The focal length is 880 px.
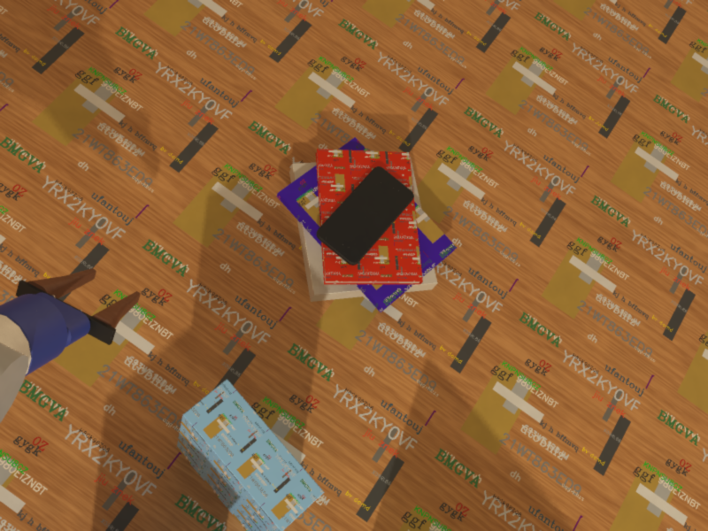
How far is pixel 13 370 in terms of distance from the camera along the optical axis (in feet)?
2.52

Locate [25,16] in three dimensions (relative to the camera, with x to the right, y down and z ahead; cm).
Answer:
(-47.6, -36.0, 127.2)

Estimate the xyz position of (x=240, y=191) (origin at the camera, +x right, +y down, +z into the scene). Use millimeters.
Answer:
(-161, -105, 1247)

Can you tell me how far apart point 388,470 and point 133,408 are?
33.8cm

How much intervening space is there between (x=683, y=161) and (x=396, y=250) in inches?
21.71

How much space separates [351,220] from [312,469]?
334mm

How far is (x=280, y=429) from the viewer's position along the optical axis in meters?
1.14

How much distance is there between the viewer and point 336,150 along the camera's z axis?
4.079ft

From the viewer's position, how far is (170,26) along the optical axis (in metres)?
1.32

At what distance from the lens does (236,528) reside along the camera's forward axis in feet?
3.56

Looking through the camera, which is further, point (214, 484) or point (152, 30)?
point (152, 30)

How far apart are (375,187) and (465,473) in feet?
1.33

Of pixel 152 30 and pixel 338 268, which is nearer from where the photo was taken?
pixel 338 268

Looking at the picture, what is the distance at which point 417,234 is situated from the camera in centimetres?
122.3

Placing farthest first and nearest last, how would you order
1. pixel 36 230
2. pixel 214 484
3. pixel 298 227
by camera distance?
pixel 298 227, pixel 36 230, pixel 214 484

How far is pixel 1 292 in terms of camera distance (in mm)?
1125

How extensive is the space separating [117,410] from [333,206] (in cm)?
39.1

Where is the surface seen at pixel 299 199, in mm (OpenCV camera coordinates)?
(-75, -91, 1217)

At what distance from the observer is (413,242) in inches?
47.94

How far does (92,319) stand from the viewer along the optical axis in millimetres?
922

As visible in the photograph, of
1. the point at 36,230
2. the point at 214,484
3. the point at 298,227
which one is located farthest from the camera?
the point at 298,227

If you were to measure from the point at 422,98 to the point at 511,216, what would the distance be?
0.759 ft
